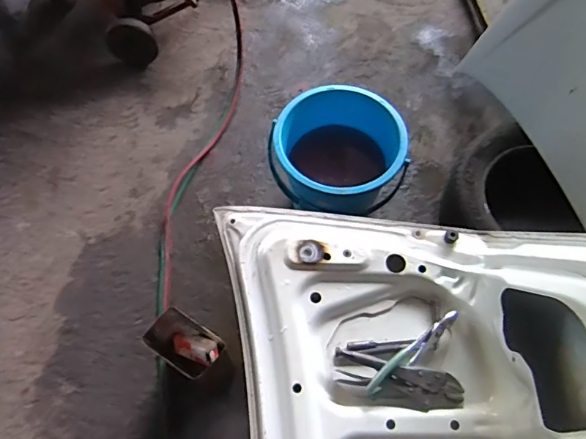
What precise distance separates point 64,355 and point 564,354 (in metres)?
1.196

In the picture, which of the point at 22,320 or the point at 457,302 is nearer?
the point at 457,302

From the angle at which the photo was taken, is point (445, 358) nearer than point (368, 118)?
Yes

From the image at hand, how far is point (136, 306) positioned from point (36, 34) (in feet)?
3.875

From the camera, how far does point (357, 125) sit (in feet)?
4.333

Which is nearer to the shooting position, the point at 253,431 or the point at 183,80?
the point at 253,431

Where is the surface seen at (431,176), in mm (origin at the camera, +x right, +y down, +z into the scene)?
(460, -143, 1587)

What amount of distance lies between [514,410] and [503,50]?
1.292m

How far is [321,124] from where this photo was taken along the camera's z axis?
53.16 inches

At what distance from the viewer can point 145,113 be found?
5.529 feet

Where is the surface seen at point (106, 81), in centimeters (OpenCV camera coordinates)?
(-68.5, -50.7, 175.2)

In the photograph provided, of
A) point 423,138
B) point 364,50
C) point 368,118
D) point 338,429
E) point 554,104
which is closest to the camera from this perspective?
point 338,429

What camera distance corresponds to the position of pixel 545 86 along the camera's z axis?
1.496 metres

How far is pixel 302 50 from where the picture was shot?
1.840m

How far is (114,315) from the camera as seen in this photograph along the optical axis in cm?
135.3

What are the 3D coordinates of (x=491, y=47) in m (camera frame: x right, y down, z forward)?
(0.685, -0.594, 1.642)

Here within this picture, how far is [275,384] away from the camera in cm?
76.5

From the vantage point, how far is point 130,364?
1.291 meters

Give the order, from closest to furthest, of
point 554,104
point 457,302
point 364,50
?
point 457,302 → point 554,104 → point 364,50

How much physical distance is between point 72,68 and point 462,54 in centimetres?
146.4

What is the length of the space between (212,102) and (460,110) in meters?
0.896

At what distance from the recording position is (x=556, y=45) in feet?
4.732

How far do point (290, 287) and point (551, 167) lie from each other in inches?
44.54
